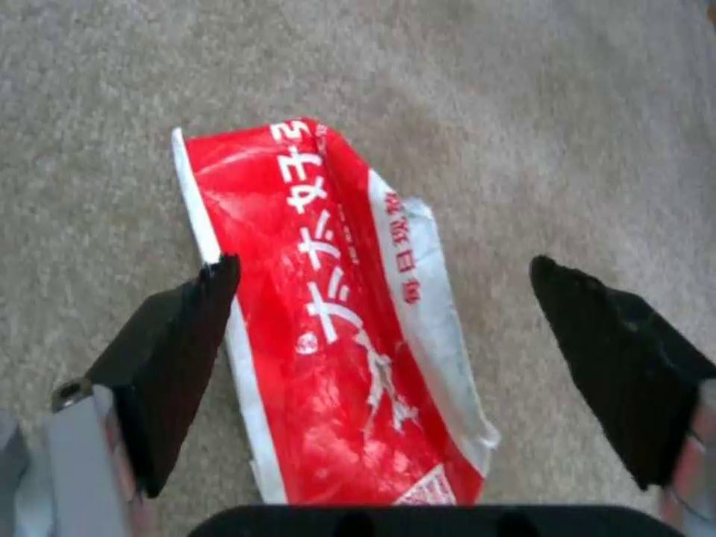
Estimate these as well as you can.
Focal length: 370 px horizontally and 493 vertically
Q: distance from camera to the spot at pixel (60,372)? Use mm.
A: Its depth is about 125 millimeters.
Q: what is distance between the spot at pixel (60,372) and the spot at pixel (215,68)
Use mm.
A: About 115 millimeters, straight-line.
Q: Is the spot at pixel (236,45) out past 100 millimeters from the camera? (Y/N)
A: Y
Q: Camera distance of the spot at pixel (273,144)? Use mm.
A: 154 millimeters or so.
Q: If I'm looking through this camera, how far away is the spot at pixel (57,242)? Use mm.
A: About 131 millimeters.
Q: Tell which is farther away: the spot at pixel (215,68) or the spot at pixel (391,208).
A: That would be the spot at pixel (215,68).
